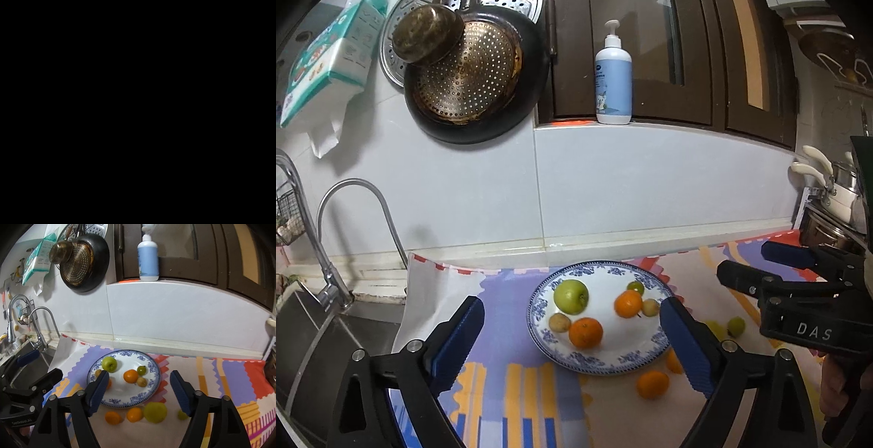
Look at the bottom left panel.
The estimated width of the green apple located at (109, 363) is 0.05 m.
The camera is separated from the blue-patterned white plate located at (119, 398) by 0.24 m.
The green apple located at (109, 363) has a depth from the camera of 0.30 m.
